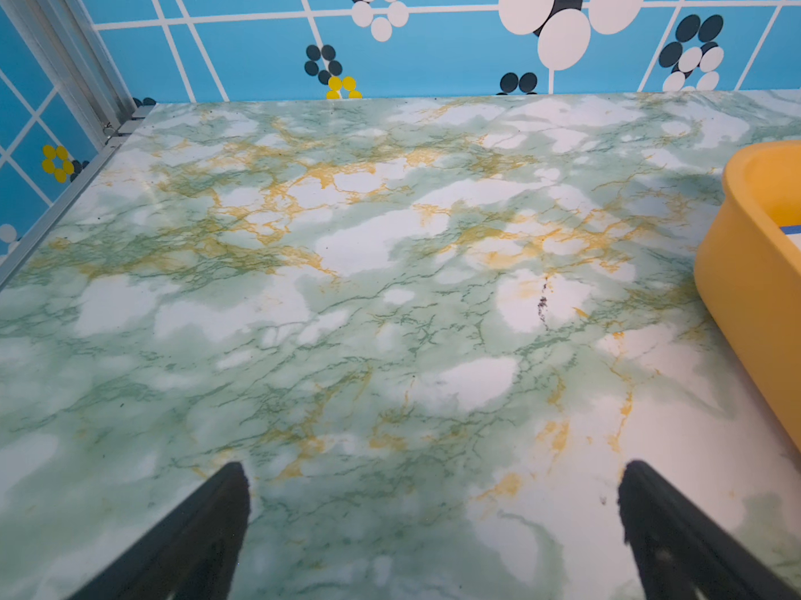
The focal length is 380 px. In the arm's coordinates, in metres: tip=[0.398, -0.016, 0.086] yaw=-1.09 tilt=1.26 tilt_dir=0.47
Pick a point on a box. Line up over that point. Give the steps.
Box: pixel (785, 322)
Spot straight below the gripper: (421, 552)
Offset right in the picture ≈ 0.157 m
Offset up in the picture ≈ 0.068 m
Picture right, in the arm's axes = (cos(yaw), sin(yaw)) = (cos(-1.09), sin(-1.09)) = (0.462, -0.887)
Picture up, in the arm's axes = (-sin(yaw), cos(yaw)) = (0.887, 0.462)
Move = offset right * picture right + offset up * picture up = 0.157 * (0.462, -0.887) + 0.068 * (0.887, 0.462) = (0.133, -0.108) m
Target = tip + move = (0.398, -0.016) + (0.133, -0.108) = (0.531, -0.124) m
Distance to move = sqrt(0.133^2 + (-0.108)^2) = 0.171 m
Lined up to begin with (within 0.02 m)? 0.171 >= 0.02, so no
